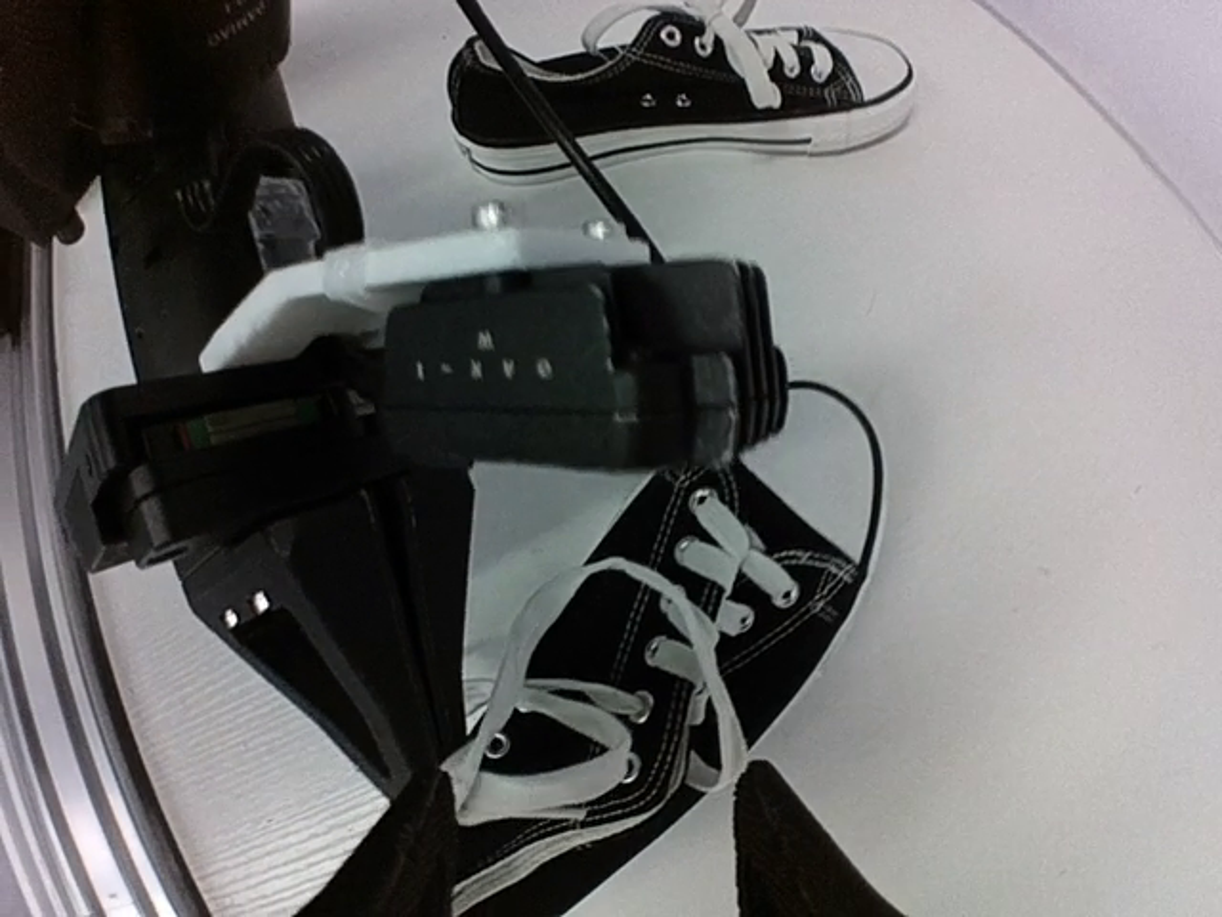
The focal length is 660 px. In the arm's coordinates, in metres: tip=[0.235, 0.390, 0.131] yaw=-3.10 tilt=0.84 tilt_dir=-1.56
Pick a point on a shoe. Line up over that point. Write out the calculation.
Shoe: pixel (697, 85)
Where the gripper would land: (600, 758)
Error right in the image ≈ 0.049 m
Error up in the image ≈ 0.275 m
Image right, in the arm's axes = (cos(yaw), sin(yaw)) = (cos(-3.10), sin(-3.10)) = (-0.999, -0.042)
Image up, in the arm's axes = (-sin(yaw), cos(yaw)) = (0.042, -0.999)
Move = error right × image right + error up × image up = 0.049 × (-0.999, -0.042) + 0.275 × (0.042, -0.999) = (-0.037, -0.277) m
New position = tip + move = (0.235, 0.390) + (-0.037, -0.277) = (0.198, 0.113) m
Distance to move = √((-0.037)² + (-0.277)²) = 0.279 m
Lined up before the move (within 0.02 m)? 0.279 ≥ 0.02, so no
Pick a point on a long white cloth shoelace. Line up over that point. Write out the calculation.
Long white cloth shoelace: pixel (753, 52)
Where the gripper would land: (600, 758)
Error right in the image ≈ 0.068 m
Error up in the image ≈ 0.259 m
Image right, in the arm's axes = (cos(yaw), sin(yaw)) = (cos(-3.10), sin(-3.10)) = (-0.999, -0.042)
Image up, in the arm's axes = (-sin(yaw), cos(yaw)) = (0.042, -0.999)
Move = error right × image right + error up × image up = 0.068 × (-0.999, -0.042) + 0.259 × (0.042, -0.999) = (-0.057, -0.262) m
New position = tip + move = (0.235, 0.390) + (-0.057, -0.262) = (0.178, 0.128) m
Distance to move = √((-0.057)² + (-0.262)²) = 0.268 m
Lined up before the move (within 0.02 m)? 0.268 ≥ 0.02, so no
